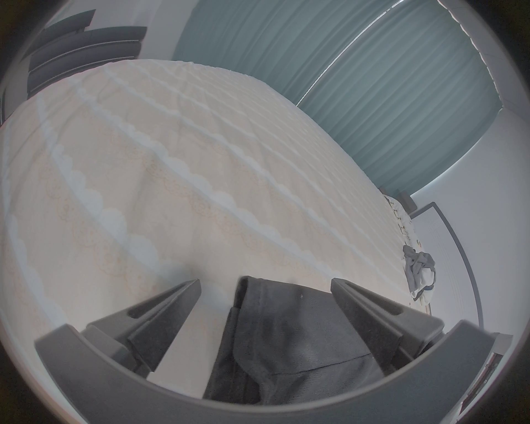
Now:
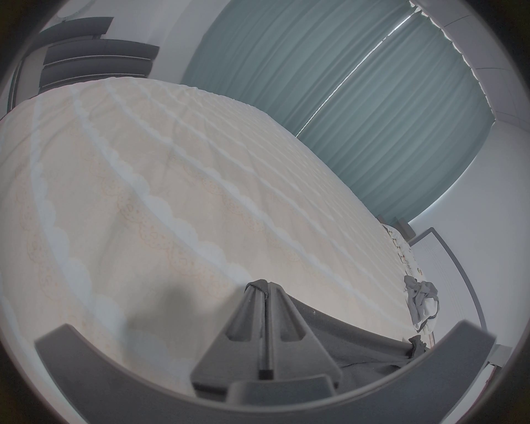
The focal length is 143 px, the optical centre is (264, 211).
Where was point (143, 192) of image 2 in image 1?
[163, 155]
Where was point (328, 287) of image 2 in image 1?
[325, 237]
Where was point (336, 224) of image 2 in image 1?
[335, 187]
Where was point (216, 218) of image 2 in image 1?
[226, 173]
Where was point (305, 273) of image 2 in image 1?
[304, 223]
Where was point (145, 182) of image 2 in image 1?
[163, 147]
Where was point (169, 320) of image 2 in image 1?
[193, 250]
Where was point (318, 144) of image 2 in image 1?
[319, 113]
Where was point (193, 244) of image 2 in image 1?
[209, 193]
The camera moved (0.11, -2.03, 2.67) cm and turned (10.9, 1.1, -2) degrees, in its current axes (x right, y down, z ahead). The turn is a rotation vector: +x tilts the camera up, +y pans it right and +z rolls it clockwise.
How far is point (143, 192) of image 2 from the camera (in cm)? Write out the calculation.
In image 1: (163, 155)
Lens distortion: too large to triangulate
Estimated depth ~ 9.9 cm
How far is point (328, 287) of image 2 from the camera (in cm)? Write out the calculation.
In image 1: (325, 237)
Lens distortion: too large to triangulate
Estimated depth ~ 16.6 cm
